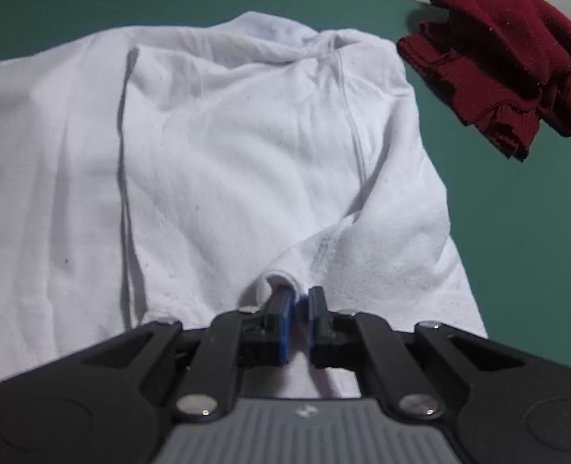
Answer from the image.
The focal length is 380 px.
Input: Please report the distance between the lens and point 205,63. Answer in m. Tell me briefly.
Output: Roughly 0.220 metres from the viewpoint.
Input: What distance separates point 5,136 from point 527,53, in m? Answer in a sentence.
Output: The distance is about 0.409 metres.
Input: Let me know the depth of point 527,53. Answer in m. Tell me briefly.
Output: 0.274 metres.
